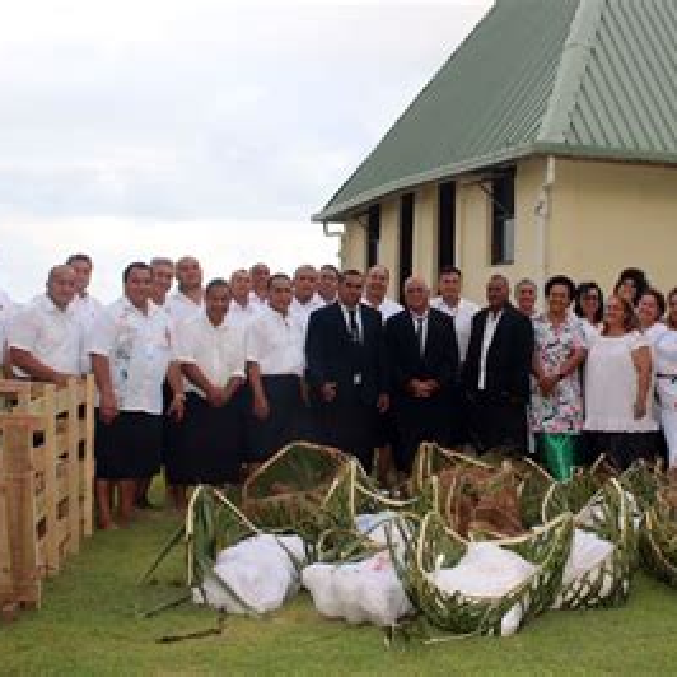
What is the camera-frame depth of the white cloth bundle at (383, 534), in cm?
661.7
